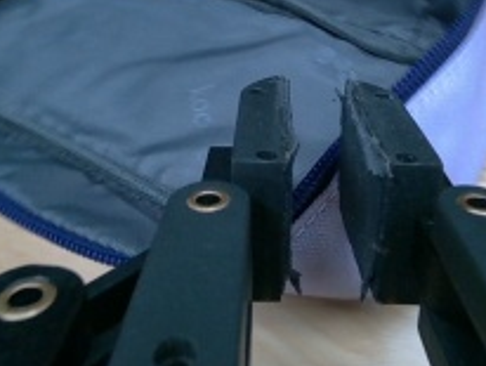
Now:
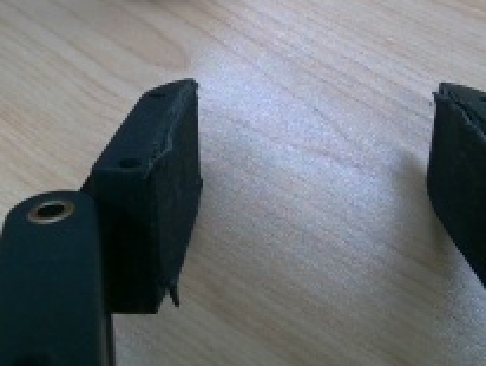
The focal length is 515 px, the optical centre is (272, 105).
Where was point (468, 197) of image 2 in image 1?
on the gripper
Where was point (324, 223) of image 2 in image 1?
out of view
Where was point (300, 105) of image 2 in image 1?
out of view
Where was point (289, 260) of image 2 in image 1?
out of view
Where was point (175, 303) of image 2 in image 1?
on the gripper
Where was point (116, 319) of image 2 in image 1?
on the gripper
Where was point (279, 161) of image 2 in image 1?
out of view
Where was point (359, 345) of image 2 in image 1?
out of view
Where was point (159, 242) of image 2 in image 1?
on the gripper
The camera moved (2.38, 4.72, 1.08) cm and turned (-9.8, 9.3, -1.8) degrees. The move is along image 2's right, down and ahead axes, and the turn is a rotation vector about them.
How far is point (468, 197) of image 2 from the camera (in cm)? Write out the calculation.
Match in image 1: it moves with the camera, so can't triangulate
Depth ~ 8.1 cm
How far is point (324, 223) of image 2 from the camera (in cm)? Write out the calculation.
Match in image 1: out of view, so can't triangulate
Depth ~ 10.4 cm
